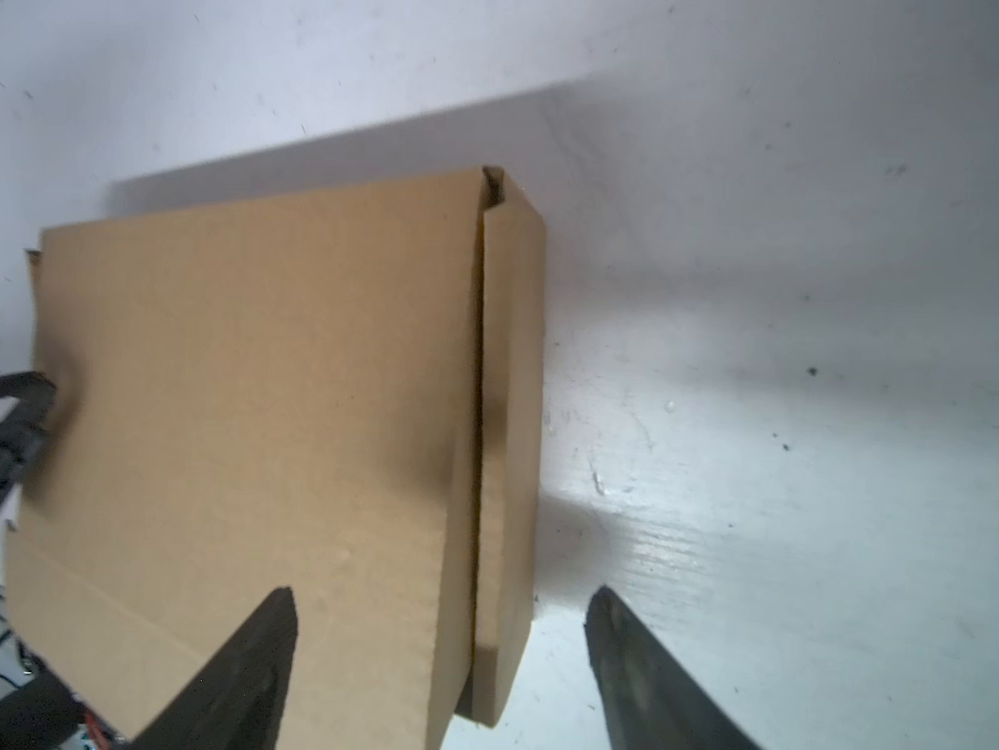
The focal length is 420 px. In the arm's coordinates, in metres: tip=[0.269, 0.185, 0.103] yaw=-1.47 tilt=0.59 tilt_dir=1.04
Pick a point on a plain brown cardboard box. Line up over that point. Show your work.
Plain brown cardboard box: at (272, 350)
Spot straight below the gripper: (498, 532)
Error right in the image ≈ -0.082 m
Error up in the image ≈ 0.048 m
Image right, in the arm's axes = (cos(yaw), sin(yaw)) = (cos(-1.47), sin(-1.47)) = (0.101, -0.995)
Image up, in the arm's axes = (-sin(yaw), cos(yaw)) = (0.995, 0.101)
Move = error right · image right + error up · image up = -0.082 · (0.101, -0.995) + 0.048 · (0.995, 0.101) = (0.039, 0.086) m
New position = tip + move = (0.269, 0.185) + (0.039, 0.086) = (0.308, 0.271) m
Distance to move = √(0.039² + 0.086²) = 0.094 m
Already lined up (within 0.02 m)? 0.094 ≥ 0.02, so no
